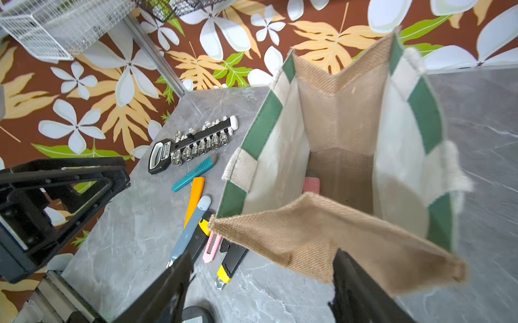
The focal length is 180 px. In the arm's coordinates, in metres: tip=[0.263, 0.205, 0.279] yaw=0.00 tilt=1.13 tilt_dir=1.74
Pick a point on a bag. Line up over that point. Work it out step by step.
Bag: at (353, 127)
Going straight down, the gripper lands at: (313, 292)
Gap right in the image ≈ 0.118 m
Gap up in the image ≈ 0.224 m
Image right, in the arm's axes = (cos(yaw), sin(yaw)) = (cos(0.00), sin(0.00)) = (1.000, 0.000)
Image up, in the arm's axes = (-sin(yaw), cos(yaw)) = (0.000, 1.000)
Move = gap right × image right + gap up × image up = 0.118 × (1.000, 0.000) + 0.224 × (0.000, 1.000) = (0.118, 0.224) m
New position = tip + move = (0.263, 0.205) + (0.118, 0.224) = (0.381, 0.429) m
Length of the move = √(0.118² + 0.224²) = 0.253 m
Lined up to begin with (within 0.02 m)? 0.253 ≥ 0.02, so no
